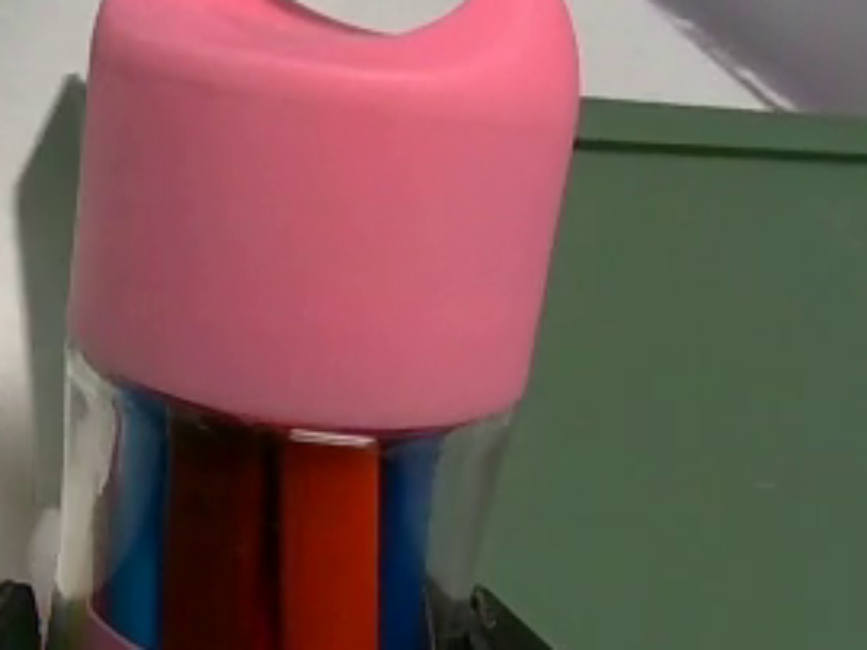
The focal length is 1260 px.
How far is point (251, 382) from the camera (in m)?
0.10
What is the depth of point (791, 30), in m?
0.60
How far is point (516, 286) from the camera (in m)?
0.10
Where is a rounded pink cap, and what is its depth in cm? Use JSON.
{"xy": [315, 196], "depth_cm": 9.0}
